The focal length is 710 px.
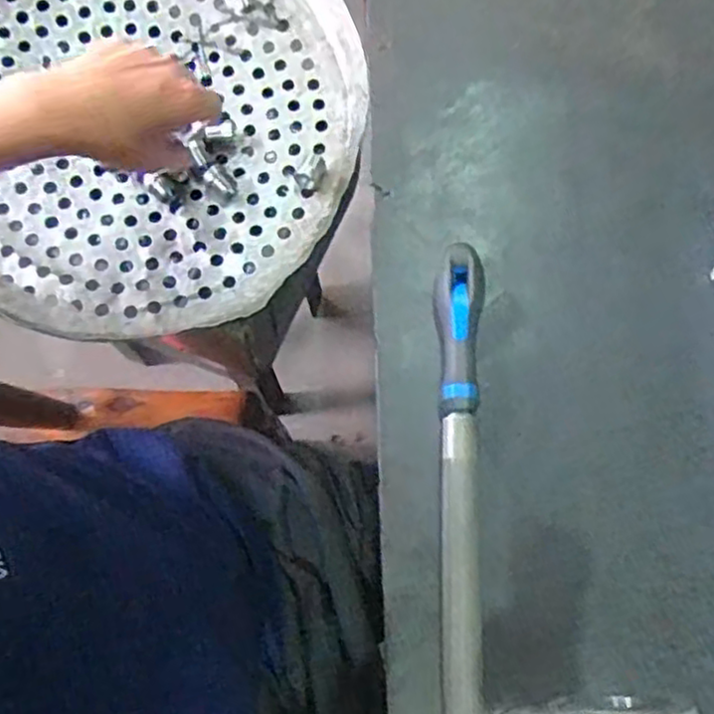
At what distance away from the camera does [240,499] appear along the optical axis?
584 millimetres

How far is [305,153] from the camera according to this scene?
1.909ft

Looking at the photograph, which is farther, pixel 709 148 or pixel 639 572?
pixel 709 148

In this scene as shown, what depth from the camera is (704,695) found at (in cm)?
42.0

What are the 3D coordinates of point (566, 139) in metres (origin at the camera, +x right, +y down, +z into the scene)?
(0.155, -0.160, 0.538)

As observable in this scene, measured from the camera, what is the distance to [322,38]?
60.6cm

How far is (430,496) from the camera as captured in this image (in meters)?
0.453

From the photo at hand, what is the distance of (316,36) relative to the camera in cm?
60.8

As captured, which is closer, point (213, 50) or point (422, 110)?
point (422, 110)

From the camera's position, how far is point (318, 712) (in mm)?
528

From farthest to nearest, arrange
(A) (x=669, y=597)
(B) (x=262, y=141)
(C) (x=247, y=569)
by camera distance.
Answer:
(B) (x=262, y=141), (C) (x=247, y=569), (A) (x=669, y=597)

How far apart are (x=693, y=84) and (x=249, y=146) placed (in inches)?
13.72

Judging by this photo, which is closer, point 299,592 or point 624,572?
point 624,572

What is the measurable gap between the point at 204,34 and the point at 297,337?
1.780 feet

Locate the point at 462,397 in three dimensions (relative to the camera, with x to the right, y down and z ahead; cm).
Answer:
(6.7, 2.6, 45.5)

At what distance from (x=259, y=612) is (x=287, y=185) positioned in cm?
33.3

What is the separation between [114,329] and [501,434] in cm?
29.5

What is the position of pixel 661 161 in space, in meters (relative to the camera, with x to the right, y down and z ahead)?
(0.224, -0.143, 0.536)

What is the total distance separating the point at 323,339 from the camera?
3.626 ft

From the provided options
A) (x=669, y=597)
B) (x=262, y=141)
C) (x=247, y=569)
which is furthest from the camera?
(x=262, y=141)

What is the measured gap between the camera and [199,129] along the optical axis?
0.576m

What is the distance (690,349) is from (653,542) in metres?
0.134

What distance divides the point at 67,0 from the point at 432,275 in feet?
1.311
